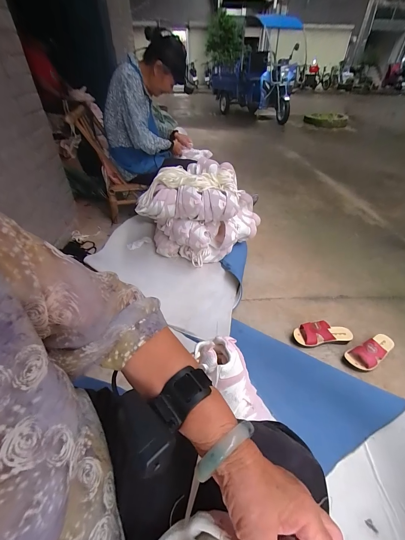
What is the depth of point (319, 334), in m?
0.901
